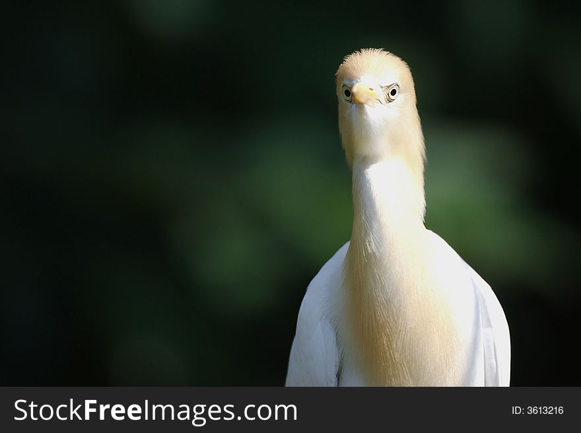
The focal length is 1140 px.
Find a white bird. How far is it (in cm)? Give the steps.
Position in the image: (394, 260)
Edge pixels: (370, 49), (407, 384)
Size in the image = sqrt((407 - 370)^2 + (384 - 49)^2) = 337 px
Actual size: about 19.5 cm
Depth = focal length * actual size / size in the image = 1140 * 19.5 / 337 = 66.0 cm
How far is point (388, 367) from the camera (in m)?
0.669
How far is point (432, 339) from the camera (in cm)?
66.3
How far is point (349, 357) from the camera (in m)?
0.693
